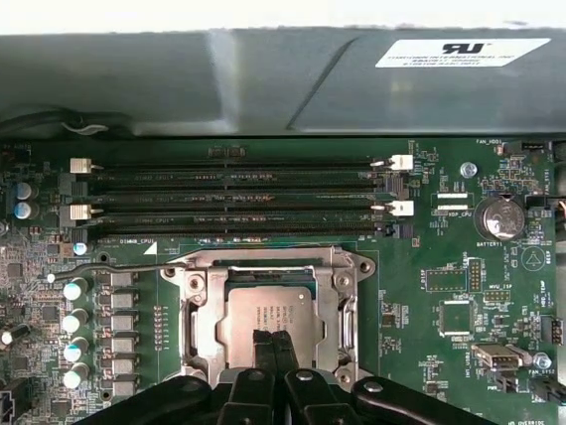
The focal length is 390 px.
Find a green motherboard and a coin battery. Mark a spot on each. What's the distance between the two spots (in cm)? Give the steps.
Green motherboard: pixel (427, 287), depth ≈ 19.1 cm
Coin battery: pixel (505, 217), depth ≈ 18.6 cm
Difference in the image plane ≈ 5.0 cm
Depth difference = 19.1 − 18.6 = 0.5 cm
Total distance = √(difference in the image plane² + depth difference²) = √(5.0² + 0.5²) = 5.0 cm
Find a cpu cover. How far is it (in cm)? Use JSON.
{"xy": [213, 319], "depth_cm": 18.1}
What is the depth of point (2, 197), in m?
0.188
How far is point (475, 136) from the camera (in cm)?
19.1
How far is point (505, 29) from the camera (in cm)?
4.4
